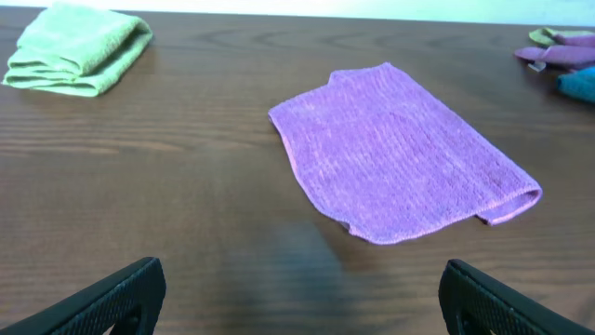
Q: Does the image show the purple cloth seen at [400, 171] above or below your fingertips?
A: Above.
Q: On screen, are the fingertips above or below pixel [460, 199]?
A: Below.
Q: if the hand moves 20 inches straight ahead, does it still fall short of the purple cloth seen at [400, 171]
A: No.
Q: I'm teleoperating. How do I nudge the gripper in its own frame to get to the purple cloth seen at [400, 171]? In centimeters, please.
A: 10.3 to the right, then 6.7 down, then 20.5 forward
